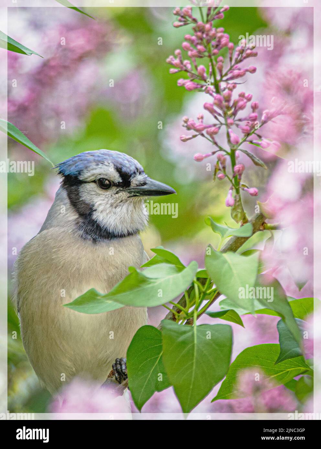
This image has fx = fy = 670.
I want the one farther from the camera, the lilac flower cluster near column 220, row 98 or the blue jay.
the blue jay
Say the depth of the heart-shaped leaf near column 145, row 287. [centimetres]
around 30.8 cm
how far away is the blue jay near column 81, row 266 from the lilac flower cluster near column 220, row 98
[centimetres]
around 15.3 cm
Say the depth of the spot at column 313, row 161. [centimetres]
around 36.9 cm
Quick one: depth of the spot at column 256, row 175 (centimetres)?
around 43.6 cm
